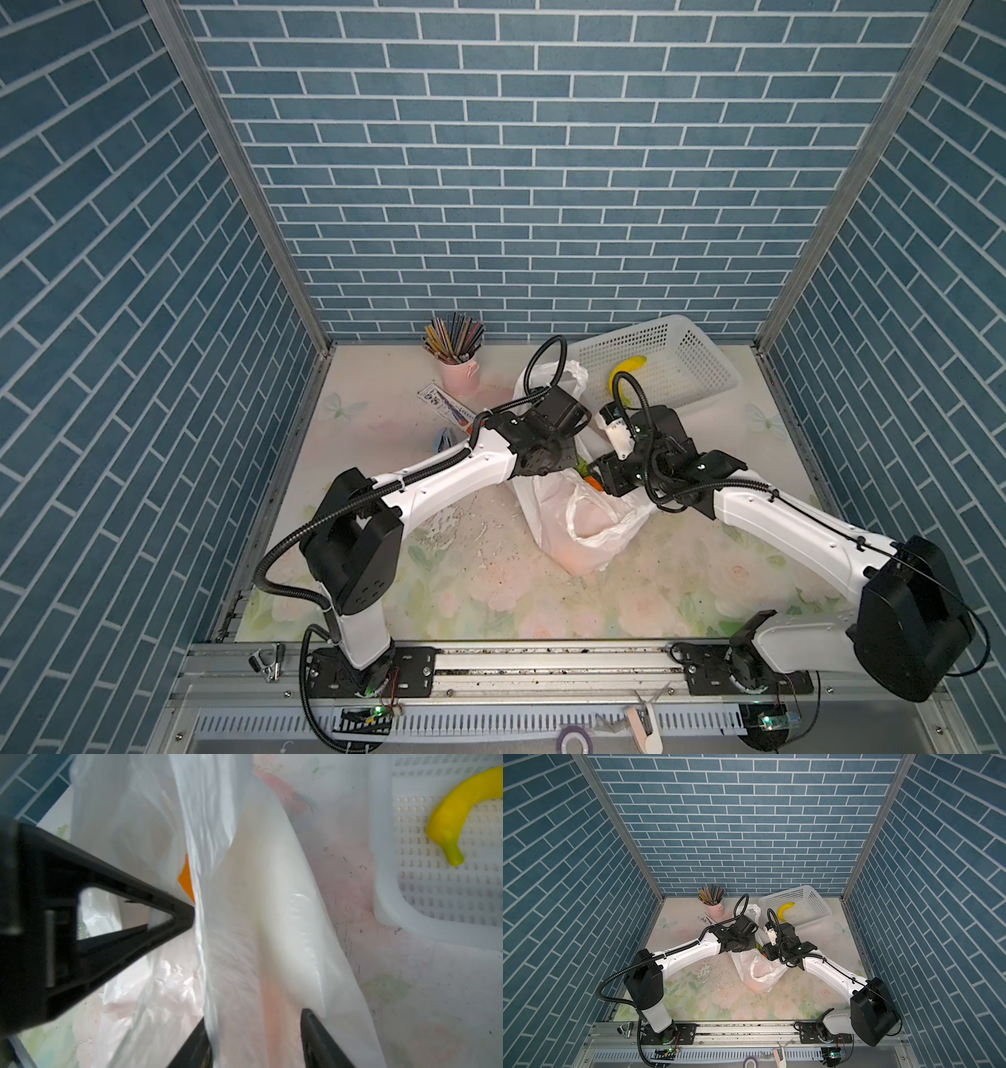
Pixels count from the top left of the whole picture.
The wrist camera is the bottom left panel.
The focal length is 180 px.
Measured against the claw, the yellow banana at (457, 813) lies right.
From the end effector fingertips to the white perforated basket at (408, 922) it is 12 cm.
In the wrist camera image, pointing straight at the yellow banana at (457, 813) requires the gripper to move up.
